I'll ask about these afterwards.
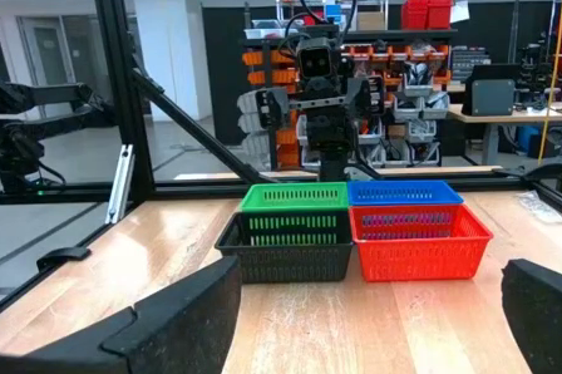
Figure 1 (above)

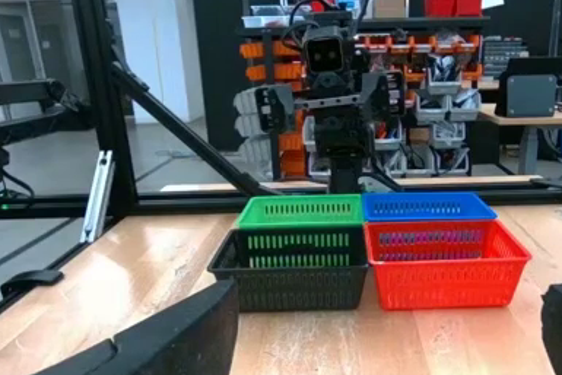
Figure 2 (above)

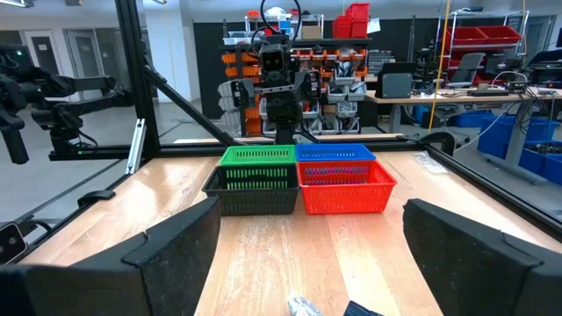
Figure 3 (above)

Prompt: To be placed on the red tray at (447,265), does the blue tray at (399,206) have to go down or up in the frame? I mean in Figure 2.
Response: down

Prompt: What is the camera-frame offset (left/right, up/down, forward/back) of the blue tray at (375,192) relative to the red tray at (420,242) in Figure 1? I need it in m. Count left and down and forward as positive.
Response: +0.028, -0.058, +0.177

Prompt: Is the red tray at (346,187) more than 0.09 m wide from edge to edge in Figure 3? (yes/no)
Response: Yes.

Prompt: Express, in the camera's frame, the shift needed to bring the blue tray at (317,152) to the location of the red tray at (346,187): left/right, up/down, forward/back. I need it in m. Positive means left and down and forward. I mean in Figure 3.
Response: -0.022, +0.058, -0.177

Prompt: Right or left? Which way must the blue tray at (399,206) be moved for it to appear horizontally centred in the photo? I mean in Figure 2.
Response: left

